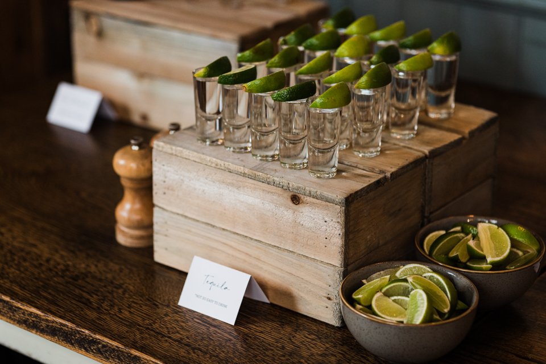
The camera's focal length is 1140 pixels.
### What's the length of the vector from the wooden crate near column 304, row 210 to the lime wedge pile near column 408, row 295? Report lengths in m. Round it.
0.14 m.

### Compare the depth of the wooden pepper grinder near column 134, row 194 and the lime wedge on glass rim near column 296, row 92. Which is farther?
The wooden pepper grinder.

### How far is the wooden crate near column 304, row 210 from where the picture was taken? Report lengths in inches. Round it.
47 in.

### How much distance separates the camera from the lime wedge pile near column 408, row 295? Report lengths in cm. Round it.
113 cm.

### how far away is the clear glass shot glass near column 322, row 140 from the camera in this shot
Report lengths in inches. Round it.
47 in.

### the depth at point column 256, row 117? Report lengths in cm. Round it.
122 cm.

